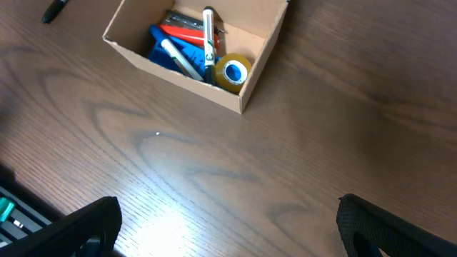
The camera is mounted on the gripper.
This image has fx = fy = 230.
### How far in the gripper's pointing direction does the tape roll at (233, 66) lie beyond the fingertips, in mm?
270

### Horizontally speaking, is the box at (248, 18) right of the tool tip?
Yes

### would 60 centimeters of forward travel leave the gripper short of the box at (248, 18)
No

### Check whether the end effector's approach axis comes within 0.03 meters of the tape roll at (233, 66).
Yes

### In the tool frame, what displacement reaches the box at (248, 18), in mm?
30 right, 77 up and 308 forward

